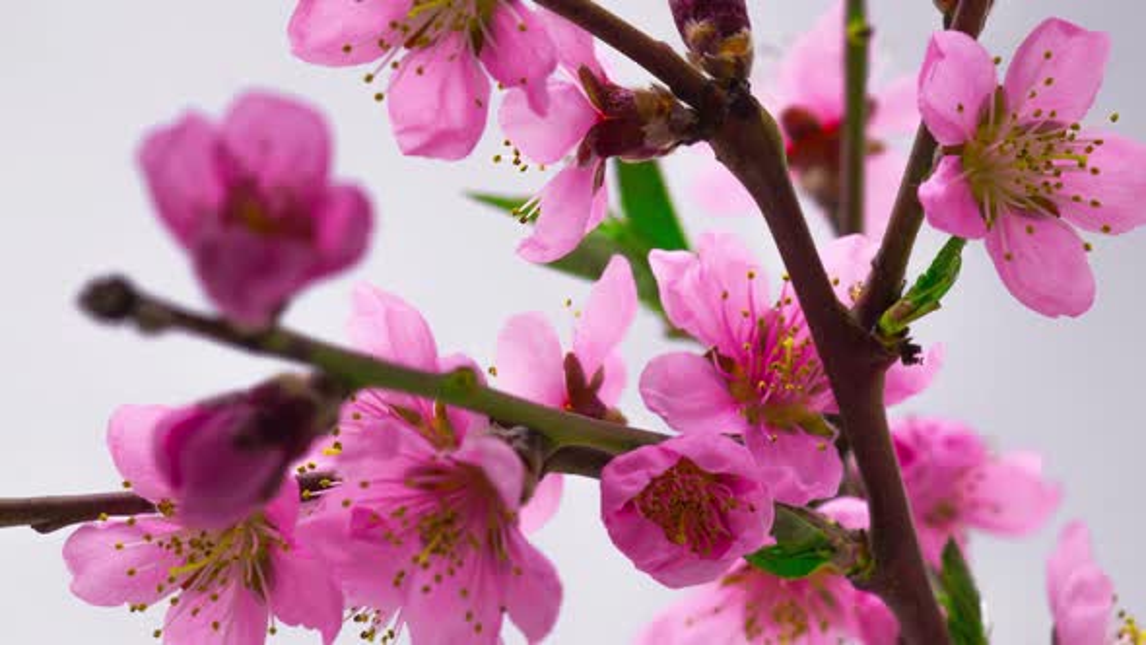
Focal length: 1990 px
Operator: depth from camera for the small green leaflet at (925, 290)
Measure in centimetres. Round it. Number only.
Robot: 26
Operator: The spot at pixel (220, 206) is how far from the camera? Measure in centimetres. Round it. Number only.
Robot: 19
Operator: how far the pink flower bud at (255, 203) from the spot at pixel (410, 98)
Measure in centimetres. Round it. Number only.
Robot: 9
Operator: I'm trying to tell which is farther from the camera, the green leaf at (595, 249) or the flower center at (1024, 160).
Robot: green leaf
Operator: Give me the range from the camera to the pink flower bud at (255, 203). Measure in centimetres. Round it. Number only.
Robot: 19
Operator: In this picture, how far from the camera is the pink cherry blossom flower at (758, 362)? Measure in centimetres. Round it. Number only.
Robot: 28
